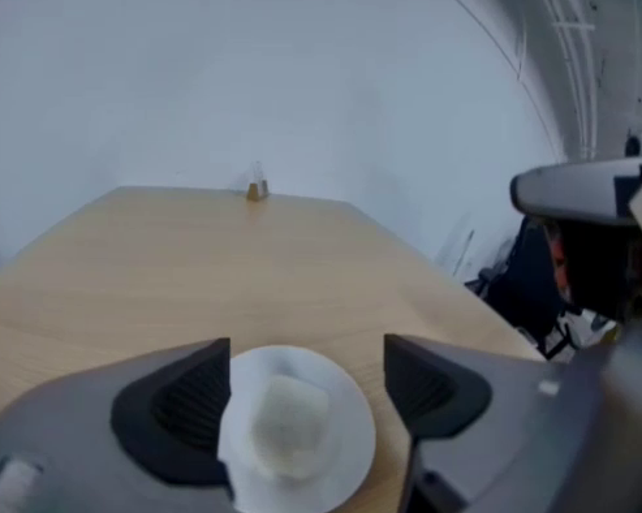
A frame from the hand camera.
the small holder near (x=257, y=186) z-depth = 58.7 cm.
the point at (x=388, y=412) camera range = 17.7 cm.
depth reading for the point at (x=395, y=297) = 34.3 cm.
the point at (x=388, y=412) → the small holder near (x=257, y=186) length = 63.1 cm.
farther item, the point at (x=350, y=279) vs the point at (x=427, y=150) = The point at (x=427, y=150).
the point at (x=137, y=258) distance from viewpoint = 24.9 cm.
